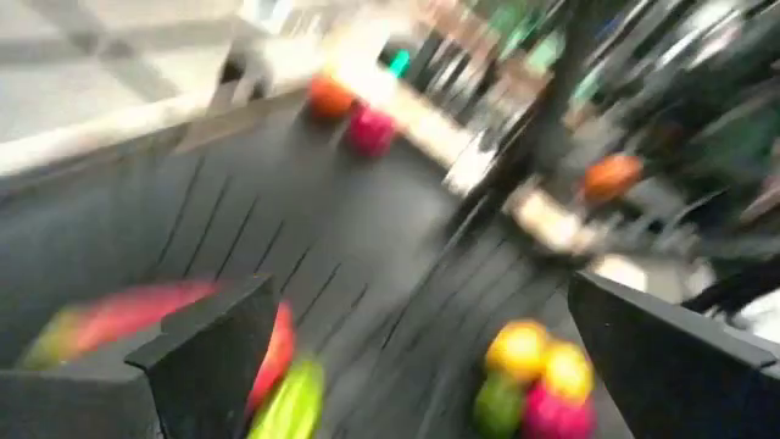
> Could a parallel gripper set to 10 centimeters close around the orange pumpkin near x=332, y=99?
Yes
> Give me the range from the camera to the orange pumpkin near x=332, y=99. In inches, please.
25.9
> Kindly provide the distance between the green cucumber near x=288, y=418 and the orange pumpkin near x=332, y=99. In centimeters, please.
51.0
